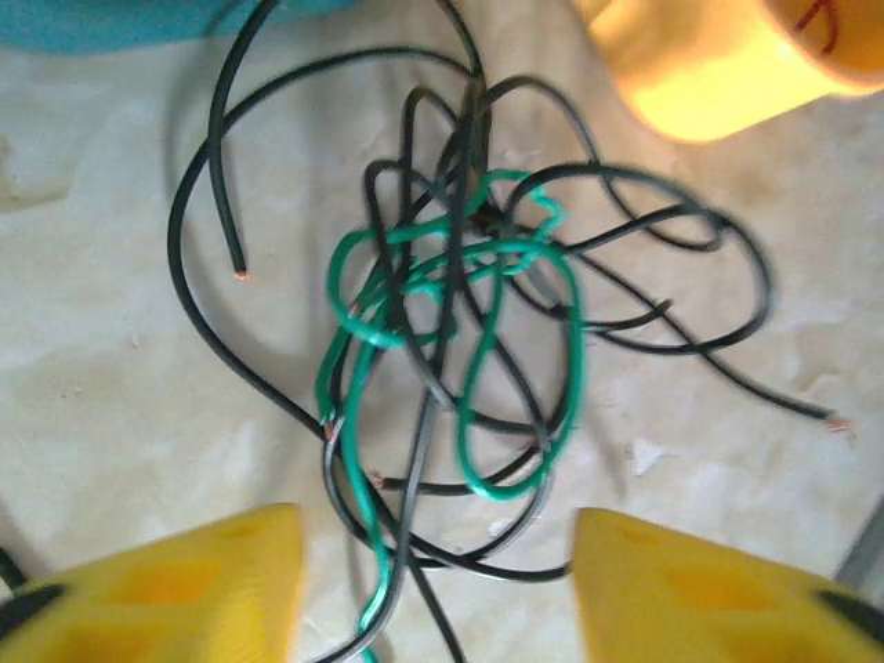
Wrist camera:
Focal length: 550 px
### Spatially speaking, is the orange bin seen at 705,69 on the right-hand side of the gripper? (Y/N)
Y

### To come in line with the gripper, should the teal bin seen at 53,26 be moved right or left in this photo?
Right

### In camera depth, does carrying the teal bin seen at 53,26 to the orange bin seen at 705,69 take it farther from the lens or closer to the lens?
Farther

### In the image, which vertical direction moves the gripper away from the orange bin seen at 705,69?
Down

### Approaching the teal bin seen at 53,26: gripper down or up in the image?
Up

